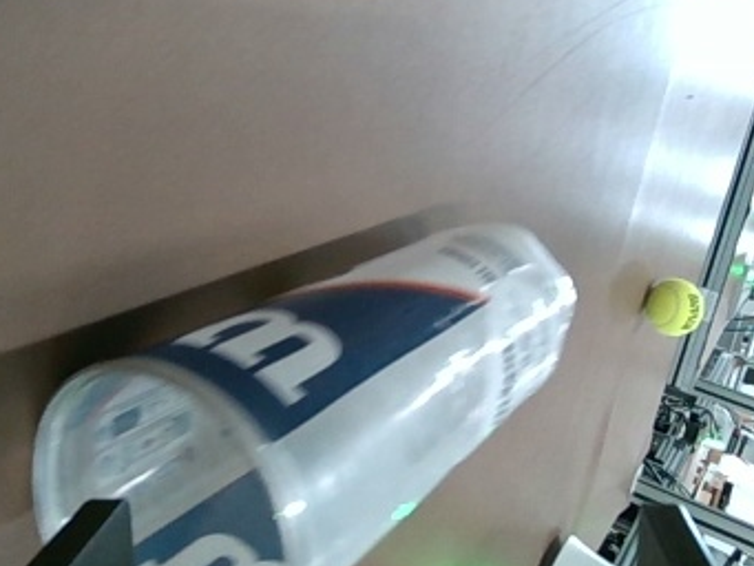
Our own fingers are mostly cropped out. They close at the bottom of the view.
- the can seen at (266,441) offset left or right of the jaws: Left by 2.7 cm
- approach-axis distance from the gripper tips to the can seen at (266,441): 2.2 cm
